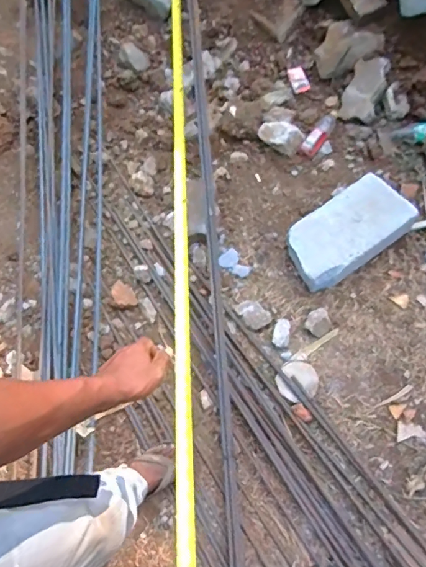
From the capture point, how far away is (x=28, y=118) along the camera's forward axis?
1626 millimetres

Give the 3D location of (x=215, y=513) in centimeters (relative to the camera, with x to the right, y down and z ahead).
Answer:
(0.5, 57.2, 112.5)

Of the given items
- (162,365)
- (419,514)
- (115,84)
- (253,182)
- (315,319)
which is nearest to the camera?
(162,365)

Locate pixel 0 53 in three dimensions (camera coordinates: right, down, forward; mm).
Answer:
(-794, -861, 1695)

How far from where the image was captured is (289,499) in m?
1.143

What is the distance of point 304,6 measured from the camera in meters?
1.716

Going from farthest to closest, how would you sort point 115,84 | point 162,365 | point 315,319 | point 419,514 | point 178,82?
1. point 115,84
2. point 315,319
3. point 419,514
4. point 178,82
5. point 162,365

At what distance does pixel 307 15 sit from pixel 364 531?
174.0cm

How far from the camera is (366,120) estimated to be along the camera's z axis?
5.341 ft

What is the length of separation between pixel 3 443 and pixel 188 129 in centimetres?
147.3

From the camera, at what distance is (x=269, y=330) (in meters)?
1.324

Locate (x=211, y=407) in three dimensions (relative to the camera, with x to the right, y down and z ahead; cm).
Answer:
(-0.4, 34.3, 125.2)

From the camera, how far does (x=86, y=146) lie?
162.2 centimetres

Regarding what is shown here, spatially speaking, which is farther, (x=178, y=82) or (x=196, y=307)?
(x=196, y=307)

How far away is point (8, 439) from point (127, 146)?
1.455 meters

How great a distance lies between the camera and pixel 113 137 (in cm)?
170.7

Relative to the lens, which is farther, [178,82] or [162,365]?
[178,82]

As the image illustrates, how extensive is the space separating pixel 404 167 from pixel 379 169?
0.303ft

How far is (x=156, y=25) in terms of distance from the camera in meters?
1.888

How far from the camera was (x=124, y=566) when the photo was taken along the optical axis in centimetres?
108.7

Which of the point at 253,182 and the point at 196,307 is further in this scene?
the point at 253,182

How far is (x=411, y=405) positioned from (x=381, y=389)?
8.3 cm

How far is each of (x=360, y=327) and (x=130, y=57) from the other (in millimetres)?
1386
